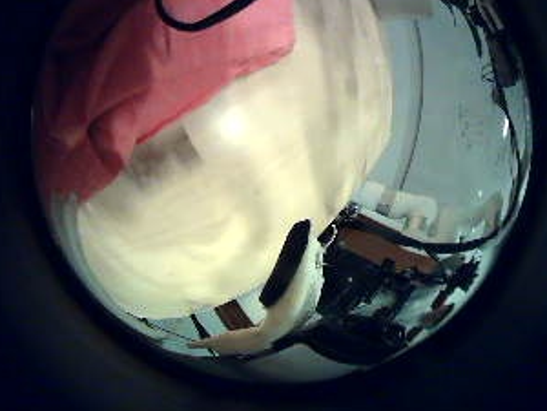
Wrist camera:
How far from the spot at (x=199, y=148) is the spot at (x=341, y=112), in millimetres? 219 millimeters
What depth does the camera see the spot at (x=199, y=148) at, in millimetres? 99 millimeters
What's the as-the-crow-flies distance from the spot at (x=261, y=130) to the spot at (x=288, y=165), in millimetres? 62 millimeters
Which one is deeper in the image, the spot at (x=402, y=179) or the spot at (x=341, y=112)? The spot at (x=402, y=179)
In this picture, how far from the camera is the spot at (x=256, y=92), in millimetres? 91 millimeters
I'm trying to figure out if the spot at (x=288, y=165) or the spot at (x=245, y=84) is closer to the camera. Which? The spot at (x=245, y=84)
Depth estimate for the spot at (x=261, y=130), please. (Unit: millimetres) 119 millimeters
